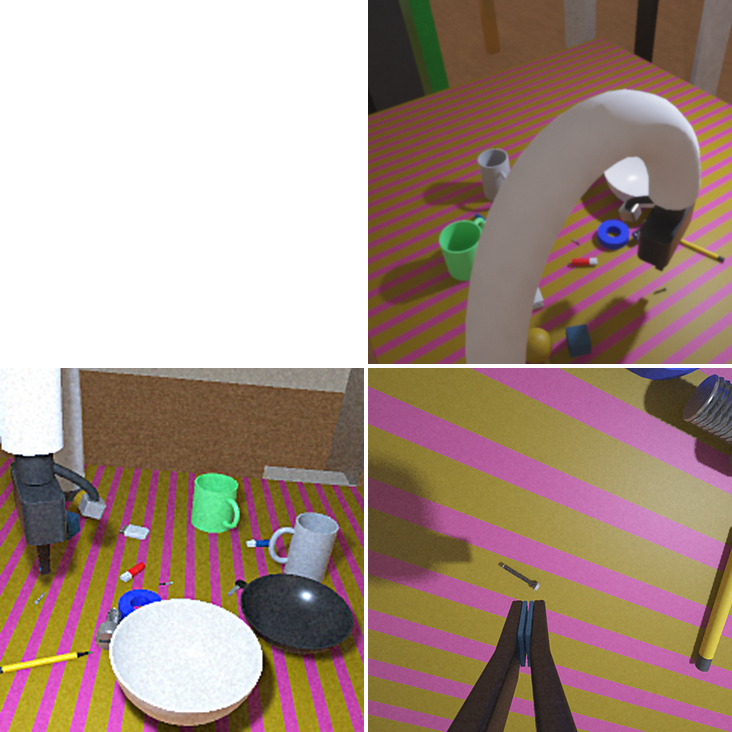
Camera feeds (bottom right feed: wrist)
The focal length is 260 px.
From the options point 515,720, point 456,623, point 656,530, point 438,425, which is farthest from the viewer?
point 515,720

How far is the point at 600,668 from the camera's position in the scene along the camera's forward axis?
199 millimetres

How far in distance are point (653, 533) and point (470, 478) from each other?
0.368 feet

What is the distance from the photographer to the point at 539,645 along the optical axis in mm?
82

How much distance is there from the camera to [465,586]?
16.8 centimetres

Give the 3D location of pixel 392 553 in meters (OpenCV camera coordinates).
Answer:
(-0.095, 0.002, 0.158)

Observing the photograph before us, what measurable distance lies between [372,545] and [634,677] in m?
0.21

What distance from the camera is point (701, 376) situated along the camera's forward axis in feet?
0.42

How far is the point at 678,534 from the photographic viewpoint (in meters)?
0.16

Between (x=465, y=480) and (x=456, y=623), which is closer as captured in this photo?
(x=465, y=480)

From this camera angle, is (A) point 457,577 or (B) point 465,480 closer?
(B) point 465,480

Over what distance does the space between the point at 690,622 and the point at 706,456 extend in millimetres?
112

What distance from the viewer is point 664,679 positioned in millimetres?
205

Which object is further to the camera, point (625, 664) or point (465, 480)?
point (625, 664)

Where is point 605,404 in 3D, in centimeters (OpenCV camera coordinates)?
(2.8, -7.4, 13.1)

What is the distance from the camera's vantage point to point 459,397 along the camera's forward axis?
0.13 metres

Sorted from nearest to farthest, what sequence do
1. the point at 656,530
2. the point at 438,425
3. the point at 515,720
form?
1. the point at 438,425
2. the point at 656,530
3. the point at 515,720

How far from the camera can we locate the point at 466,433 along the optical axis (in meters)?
0.13

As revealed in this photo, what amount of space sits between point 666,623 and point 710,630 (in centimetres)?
2.9

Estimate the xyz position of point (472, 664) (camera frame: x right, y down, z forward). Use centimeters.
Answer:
(-5.7, 8.5, 19.3)

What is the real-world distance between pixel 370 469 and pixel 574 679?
0.639 feet

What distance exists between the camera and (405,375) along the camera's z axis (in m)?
0.12

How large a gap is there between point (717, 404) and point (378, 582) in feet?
0.67
